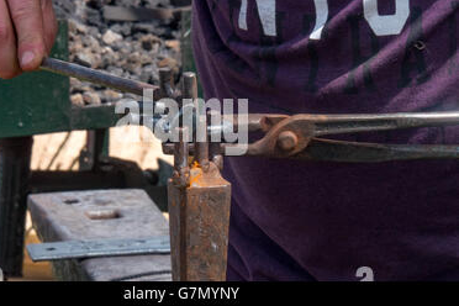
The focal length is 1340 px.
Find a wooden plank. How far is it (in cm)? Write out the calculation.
Location: (83, 227)
Edge pixels: (30, 210), (169, 256)
Size in the image = √((169 − 30)² + (256 − 210)²) = 146 px
Actual size ≈ 15.0 cm
Depth = focal length × actual size / size in the image = 1340 × 15.0 / 146 = 137.7 cm
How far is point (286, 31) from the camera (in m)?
0.877
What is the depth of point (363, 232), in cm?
88.0
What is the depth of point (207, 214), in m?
0.731
